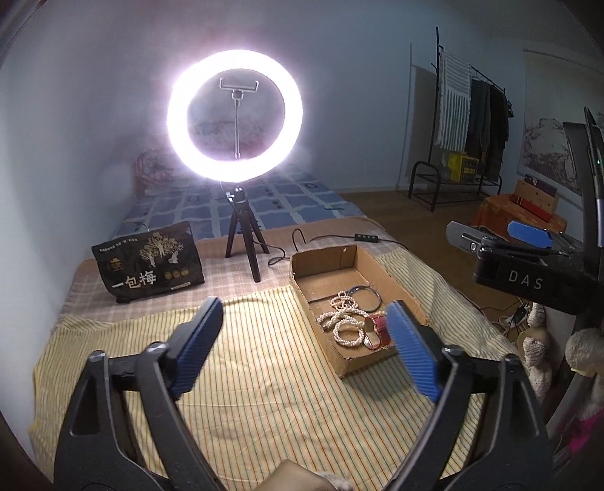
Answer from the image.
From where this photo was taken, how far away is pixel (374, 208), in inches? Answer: 71
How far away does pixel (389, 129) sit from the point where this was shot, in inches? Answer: 75
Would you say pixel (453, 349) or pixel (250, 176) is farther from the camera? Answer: pixel (250, 176)
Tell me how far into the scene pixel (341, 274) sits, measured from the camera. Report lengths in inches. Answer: 21
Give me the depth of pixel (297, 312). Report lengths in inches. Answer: 17
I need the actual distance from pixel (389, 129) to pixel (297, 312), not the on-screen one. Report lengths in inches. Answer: 81
